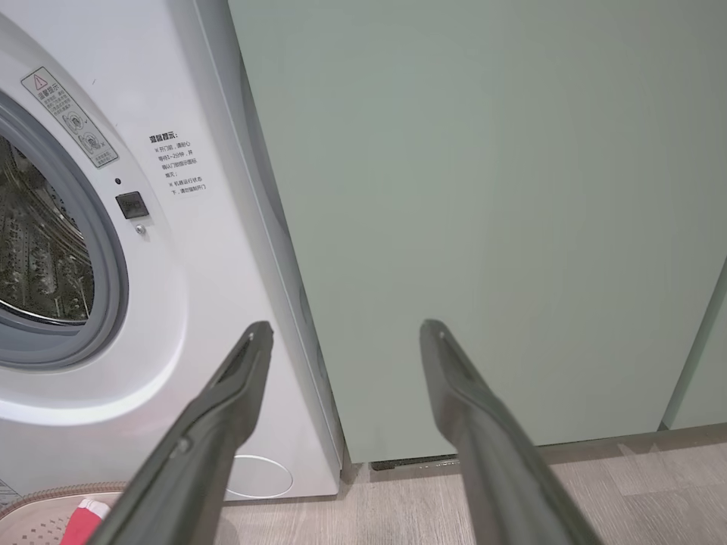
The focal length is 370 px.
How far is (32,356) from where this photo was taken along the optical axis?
16.52 inches

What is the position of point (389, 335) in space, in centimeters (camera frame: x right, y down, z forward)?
(2.9, 6.9, 40.1)

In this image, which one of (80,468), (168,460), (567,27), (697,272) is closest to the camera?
(168,460)

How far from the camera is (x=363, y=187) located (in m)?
0.326

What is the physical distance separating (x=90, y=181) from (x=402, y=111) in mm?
279

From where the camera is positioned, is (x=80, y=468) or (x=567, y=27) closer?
(x=567, y=27)

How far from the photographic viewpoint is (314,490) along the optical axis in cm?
52.6

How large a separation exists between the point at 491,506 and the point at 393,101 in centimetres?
29.2

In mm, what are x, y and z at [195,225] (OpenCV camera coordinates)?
(-147, -41, 322)

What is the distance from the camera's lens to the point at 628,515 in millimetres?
476

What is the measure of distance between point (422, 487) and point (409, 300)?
0.356 meters

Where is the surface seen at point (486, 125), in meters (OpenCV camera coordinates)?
(0.097, -0.116, 0.307)

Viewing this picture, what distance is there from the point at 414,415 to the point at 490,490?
427 mm

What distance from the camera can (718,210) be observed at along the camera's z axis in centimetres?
34.7

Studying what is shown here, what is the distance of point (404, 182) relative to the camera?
0.325 meters

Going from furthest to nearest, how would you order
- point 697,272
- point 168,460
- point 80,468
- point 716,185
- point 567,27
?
point 80,468 > point 697,272 > point 716,185 > point 567,27 > point 168,460

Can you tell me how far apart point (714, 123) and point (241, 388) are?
0.417 metres

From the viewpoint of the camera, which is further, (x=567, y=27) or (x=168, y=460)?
(x=567, y=27)

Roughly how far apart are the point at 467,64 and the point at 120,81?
0.256 meters

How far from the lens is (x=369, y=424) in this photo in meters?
0.468

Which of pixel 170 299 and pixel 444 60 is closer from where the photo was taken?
pixel 444 60

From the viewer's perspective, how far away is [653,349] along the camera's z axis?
1.382 feet

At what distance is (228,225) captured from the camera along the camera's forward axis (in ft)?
1.059
